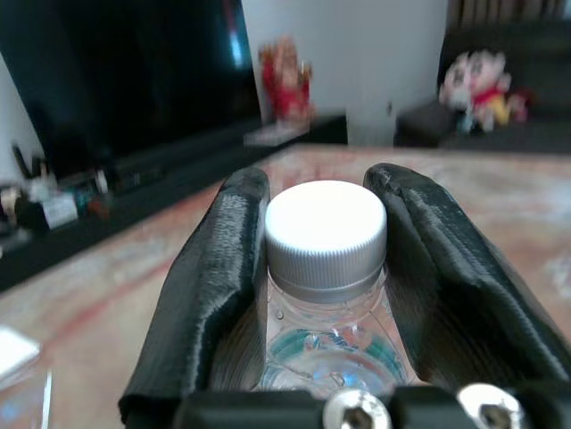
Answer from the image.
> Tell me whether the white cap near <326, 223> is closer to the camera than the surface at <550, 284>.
Yes.
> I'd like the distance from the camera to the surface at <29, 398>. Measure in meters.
0.284 meters.
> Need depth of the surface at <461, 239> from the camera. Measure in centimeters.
6.1 centimeters.
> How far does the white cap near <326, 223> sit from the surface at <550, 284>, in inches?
13.2 inches.
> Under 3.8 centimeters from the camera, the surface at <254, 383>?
No.
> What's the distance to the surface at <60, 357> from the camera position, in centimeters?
32.4 centimeters.
